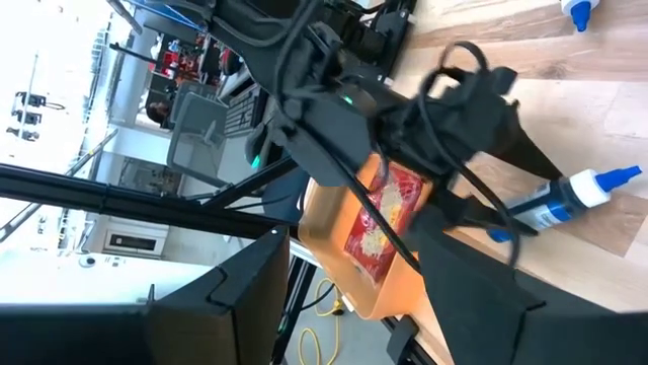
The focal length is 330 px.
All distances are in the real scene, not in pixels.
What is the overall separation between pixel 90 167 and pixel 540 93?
15.877 feet

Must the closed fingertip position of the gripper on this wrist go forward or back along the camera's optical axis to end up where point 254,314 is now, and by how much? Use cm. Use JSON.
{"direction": "back", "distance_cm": 3.9}

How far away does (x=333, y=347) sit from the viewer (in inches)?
74.68

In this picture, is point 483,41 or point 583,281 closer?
point 583,281

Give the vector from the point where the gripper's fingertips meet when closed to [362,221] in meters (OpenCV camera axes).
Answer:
(0.049, 0.039, 0.400)

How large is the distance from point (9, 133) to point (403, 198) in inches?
196.92

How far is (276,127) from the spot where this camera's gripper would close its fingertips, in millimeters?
149

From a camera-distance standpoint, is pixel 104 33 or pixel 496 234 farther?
pixel 104 33

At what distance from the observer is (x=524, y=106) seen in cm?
34.0

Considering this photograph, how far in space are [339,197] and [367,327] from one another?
129.9 centimetres

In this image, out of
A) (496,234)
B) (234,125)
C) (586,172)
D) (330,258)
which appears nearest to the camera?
(586,172)

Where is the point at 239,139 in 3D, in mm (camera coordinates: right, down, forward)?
(-308, -163, 1190)

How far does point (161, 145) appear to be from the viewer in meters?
4.119

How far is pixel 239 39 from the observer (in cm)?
28.8

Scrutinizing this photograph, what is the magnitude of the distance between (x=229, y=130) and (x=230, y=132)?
0.091 feet

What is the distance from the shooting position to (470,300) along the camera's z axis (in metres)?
0.075

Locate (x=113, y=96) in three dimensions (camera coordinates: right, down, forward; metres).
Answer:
(-2.475, -1.028, 3.825)

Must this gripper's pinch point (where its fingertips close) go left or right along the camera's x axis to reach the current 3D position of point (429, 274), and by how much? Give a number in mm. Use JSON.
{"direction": "right", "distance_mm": 20}

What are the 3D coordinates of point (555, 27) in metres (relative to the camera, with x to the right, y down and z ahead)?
(0.235, -0.159, 0.330)

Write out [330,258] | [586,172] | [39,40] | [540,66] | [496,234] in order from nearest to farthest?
1. [586,172]
2. [496,234]
3. [540,66]
4. [330,258]
5. [39,40]

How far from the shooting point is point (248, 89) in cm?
109.2

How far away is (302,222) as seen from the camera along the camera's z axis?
593 mm

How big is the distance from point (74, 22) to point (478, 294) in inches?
194.67

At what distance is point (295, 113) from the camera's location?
0.737 ft

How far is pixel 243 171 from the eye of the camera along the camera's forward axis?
1069 millimetres

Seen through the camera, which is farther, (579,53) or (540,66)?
(540,66)

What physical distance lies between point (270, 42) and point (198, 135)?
1.666 m
